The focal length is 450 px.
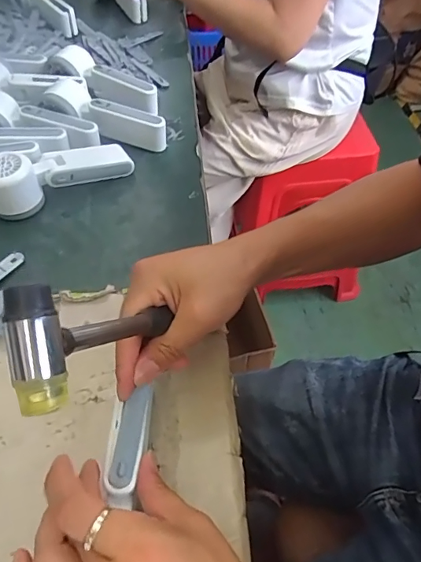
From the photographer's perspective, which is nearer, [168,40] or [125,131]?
[125,131]

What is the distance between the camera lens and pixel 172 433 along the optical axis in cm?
35.5

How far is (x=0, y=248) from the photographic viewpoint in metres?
0.47

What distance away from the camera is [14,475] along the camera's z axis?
334mm

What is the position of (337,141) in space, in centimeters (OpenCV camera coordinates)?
(26.4, -28.9, 94.2)

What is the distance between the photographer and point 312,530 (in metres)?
0.55

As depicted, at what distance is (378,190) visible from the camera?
41.7 cm

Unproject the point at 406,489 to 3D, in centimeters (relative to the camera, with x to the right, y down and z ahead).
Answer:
(19.5, 20.8, 44.3)

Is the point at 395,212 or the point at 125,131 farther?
the point at 125,131

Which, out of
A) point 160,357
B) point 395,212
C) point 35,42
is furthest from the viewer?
point 35,42

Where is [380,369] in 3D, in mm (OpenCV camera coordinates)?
(206, 107, 542)

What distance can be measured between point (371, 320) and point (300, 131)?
62.7 centimetres

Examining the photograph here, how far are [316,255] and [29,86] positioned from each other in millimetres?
445

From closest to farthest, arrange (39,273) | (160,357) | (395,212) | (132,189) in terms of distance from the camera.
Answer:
(160,357)
(395,212)
(39,273)
(132,189)

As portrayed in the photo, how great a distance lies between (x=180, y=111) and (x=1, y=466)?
487mm

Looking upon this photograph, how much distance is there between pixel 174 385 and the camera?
38.0cm

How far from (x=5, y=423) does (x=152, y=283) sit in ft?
0.56

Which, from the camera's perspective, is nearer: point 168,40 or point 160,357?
point 160,357

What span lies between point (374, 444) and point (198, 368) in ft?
0.73

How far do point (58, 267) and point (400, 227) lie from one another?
0.33 meters

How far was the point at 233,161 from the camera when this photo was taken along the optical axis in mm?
907

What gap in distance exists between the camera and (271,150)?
2.882 ft

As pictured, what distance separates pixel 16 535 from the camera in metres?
0.31
